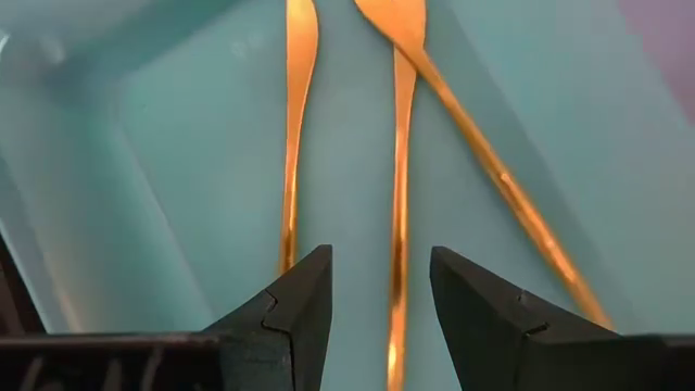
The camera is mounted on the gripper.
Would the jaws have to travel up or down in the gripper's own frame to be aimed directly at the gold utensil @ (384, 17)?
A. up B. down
A
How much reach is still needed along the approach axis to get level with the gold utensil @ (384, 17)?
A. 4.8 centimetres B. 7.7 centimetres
B
